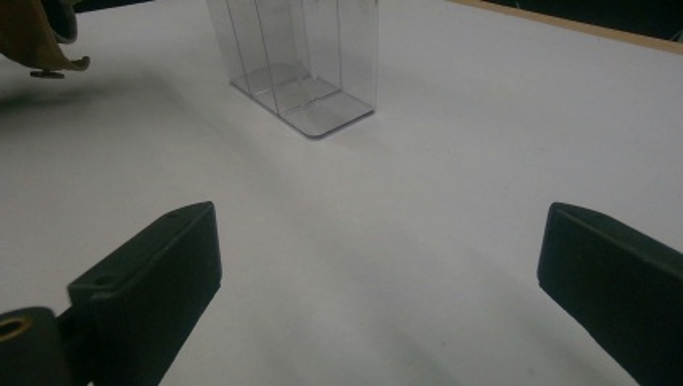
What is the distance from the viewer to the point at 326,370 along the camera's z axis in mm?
124

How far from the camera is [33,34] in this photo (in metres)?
0.26

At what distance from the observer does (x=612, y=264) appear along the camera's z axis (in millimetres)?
66

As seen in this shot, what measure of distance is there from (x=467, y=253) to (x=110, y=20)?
1.726 ft

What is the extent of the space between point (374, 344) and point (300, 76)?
156 mm

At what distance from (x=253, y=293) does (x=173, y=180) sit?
0.321ft

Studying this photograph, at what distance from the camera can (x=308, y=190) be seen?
0.639ft

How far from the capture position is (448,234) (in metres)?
0.17

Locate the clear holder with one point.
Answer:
(302,65)

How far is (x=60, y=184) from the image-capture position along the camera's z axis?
0.680ft

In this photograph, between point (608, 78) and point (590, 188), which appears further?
point (608, 78)

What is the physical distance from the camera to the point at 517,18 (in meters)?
0.40

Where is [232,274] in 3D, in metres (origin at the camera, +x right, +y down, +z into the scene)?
(-0.048, 0.036, 0.156)

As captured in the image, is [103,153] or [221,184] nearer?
[221,184]

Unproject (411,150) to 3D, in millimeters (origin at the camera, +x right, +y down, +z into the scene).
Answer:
(44, -27, 219)

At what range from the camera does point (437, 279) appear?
0.492 feet

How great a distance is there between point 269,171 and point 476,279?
127 millimetres

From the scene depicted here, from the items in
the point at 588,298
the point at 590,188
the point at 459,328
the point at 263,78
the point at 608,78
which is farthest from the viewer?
the point at 608,78
